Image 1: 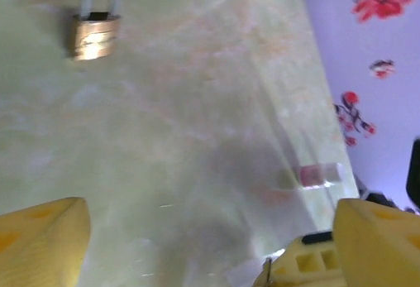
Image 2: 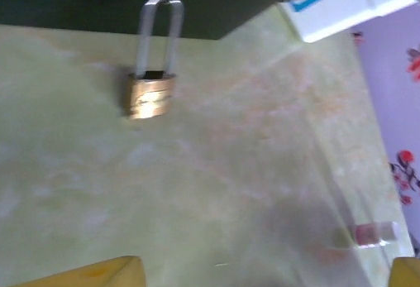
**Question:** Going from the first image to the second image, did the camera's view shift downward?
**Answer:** no

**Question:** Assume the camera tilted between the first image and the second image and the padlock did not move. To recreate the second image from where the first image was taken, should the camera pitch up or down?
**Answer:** up

